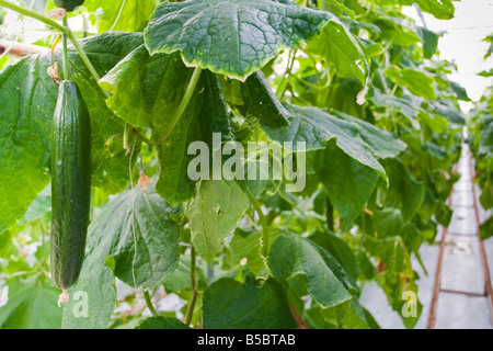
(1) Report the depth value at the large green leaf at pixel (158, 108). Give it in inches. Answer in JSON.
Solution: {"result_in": 40.8}
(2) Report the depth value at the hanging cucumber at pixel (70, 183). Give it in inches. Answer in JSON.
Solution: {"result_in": 36.5}
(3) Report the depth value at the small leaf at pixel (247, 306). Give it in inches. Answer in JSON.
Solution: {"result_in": 51.4}
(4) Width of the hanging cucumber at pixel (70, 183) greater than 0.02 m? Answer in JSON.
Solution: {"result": true}
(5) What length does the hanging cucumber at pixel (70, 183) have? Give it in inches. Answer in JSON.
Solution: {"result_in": 11.4}
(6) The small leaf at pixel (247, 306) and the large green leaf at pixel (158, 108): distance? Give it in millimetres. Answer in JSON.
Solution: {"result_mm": 470}
